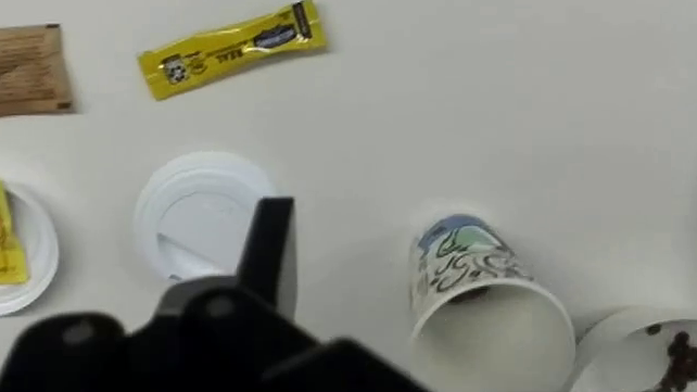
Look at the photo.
The photo places the surface at (669, 293) at a depth of 0.552 m.
The surface at (367, 275) is at a depth of 0.531 m.
Between the surface at (152, 123) and the surface at (268, 228), the one that lies farther from the camera is the surface at (152, 123).
